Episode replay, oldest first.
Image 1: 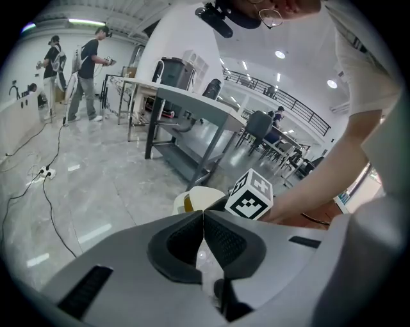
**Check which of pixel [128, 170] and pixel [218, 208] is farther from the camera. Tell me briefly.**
Pixel [128, 170], it's more distant.

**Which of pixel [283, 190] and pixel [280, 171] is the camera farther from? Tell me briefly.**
Probably pixel [280, 171].

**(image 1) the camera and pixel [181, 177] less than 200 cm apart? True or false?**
true

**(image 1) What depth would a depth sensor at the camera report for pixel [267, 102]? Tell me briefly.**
Its depth is about 443.4 cm.

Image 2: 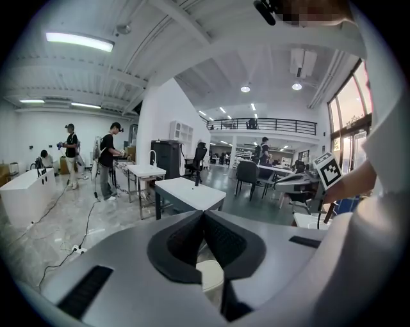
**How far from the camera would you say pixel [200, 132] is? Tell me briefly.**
About 462.7 cm from the camera.

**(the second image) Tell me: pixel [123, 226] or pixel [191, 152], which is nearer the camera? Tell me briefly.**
Pixel [123, 226], I think.

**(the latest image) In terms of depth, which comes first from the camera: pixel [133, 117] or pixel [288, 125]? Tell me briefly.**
Pixel [133, 117], I think.

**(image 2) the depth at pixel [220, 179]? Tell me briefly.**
I'd say 324.8 cm.

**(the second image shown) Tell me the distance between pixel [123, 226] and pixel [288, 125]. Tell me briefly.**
I get 798.9 cm.

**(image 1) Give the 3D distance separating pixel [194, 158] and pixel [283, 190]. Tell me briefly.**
148.7 cm or so.

